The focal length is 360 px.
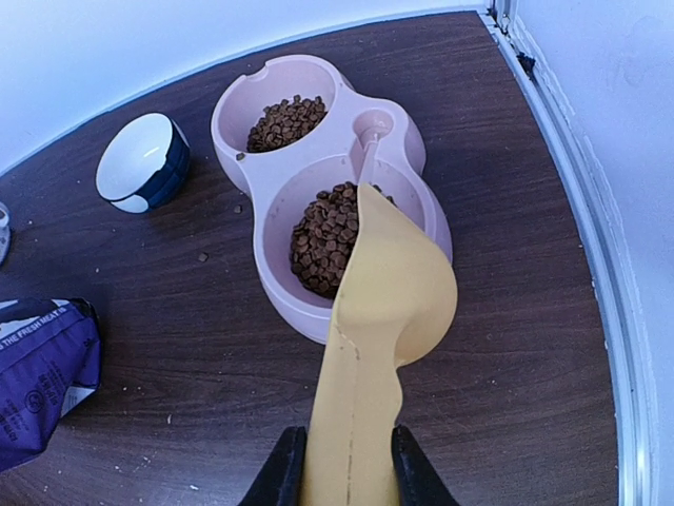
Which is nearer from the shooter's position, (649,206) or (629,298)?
(649,206)

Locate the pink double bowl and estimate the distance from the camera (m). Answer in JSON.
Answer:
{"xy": [279, 296], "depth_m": 0.248}

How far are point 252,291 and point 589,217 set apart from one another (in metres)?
0.322

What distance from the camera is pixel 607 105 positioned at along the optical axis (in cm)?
26.1

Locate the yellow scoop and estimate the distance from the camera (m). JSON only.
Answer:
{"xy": [395, 285], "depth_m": 0.117}

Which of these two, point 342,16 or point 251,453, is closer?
point 251,453

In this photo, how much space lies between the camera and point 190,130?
0.405 m

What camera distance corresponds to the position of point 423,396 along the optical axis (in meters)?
0.252

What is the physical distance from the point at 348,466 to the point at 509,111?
356mm

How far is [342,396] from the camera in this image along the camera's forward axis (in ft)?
0.279

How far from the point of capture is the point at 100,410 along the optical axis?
0.991 ft

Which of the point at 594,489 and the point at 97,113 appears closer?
the point at 594,489

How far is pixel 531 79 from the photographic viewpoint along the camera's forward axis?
14.86 inches

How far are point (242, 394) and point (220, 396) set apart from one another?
23 mm

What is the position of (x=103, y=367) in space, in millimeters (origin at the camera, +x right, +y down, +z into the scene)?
(-262, 128, 319)

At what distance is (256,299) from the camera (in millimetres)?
307

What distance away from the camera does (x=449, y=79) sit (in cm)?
34.7

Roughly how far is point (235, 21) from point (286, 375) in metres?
0.448

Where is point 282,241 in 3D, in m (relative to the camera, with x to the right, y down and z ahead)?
(-0.048, -0.007, 0.288)
